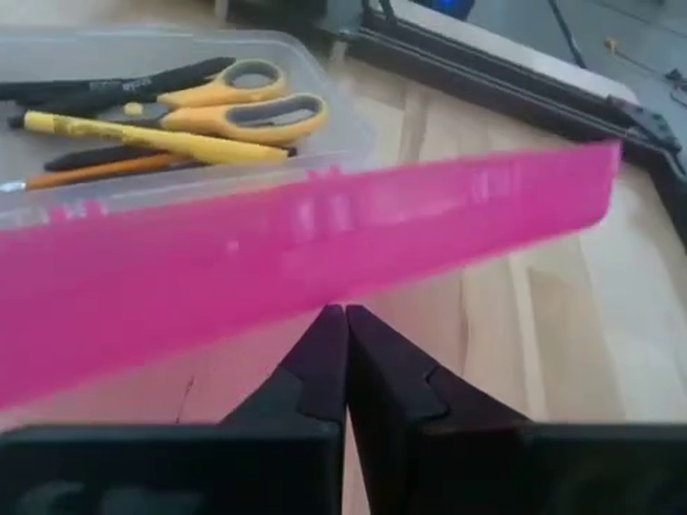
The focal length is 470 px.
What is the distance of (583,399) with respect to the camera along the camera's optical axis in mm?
252

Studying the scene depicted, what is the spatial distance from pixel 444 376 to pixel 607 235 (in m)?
0.341

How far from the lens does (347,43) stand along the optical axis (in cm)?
38.9

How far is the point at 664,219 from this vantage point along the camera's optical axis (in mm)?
404

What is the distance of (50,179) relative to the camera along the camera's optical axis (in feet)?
0.713

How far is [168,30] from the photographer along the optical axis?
0.348m

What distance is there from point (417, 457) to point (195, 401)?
0.470 feet

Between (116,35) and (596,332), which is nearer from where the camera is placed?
(596,332)

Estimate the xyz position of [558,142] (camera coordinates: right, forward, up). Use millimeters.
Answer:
(192, 432, 103)

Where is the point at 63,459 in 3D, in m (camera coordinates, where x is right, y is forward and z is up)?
(-0.020, 0.031, -0.014)

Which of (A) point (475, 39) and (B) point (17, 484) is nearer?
(B) point (17, 484)

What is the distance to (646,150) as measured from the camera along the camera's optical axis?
44.3 cm

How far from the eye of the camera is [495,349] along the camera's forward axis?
10.01 inches

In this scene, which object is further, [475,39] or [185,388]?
[475,39]

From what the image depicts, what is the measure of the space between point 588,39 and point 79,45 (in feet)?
12.370

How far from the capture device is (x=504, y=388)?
0.786 ft

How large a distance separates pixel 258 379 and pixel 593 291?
230 mm

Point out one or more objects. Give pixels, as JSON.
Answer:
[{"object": "hot-pink plastic lid", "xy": [234, 272]}]
